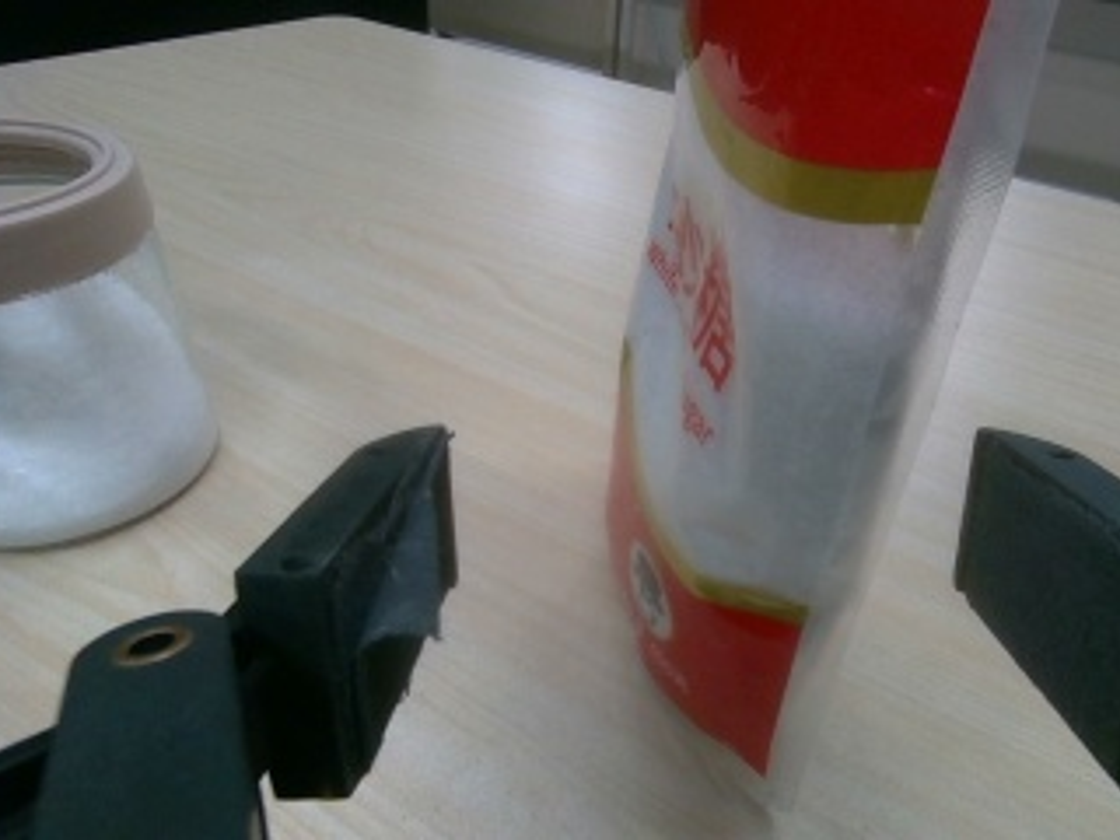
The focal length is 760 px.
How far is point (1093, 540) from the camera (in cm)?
7.7
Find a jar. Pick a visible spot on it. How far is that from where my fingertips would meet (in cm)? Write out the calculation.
Where the fingertips would meet: pixel (695, 464), depth: about 11.2 cm
Jar: pixel (36, 351), depth: about 17.5 cm
Ahead = object depth - fingertip depth = 17.5 - 11.2 = 6.3 cm
Right of the fingertips: about -14.8 cm
Down from the fingertips: about -2.2 cm
Distance = sqrt(ahead^2 + right^2 + down^2) = sqrt(6.3^2 + (-14.8)^2 + (-2.2)^2) = 16.2 cm
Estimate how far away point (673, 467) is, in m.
0.144
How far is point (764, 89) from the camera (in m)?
0.096
